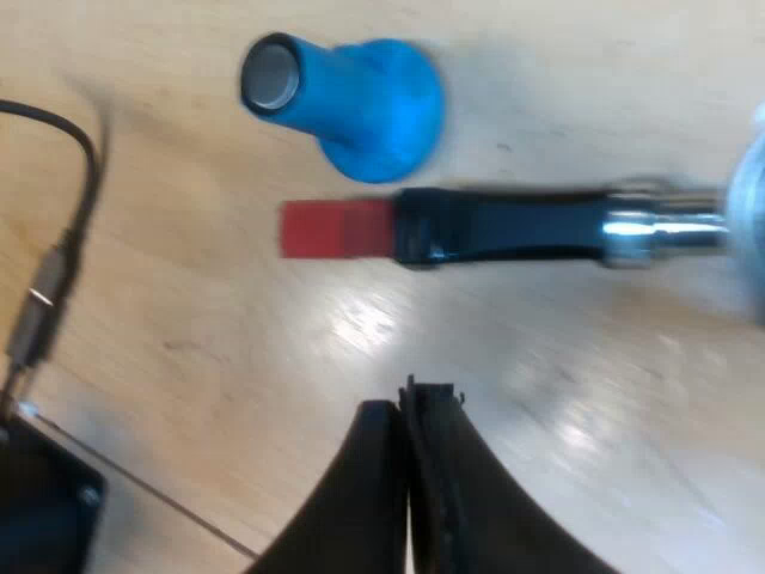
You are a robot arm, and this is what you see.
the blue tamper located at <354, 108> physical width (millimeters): 43
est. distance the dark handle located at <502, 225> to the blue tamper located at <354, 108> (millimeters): 63
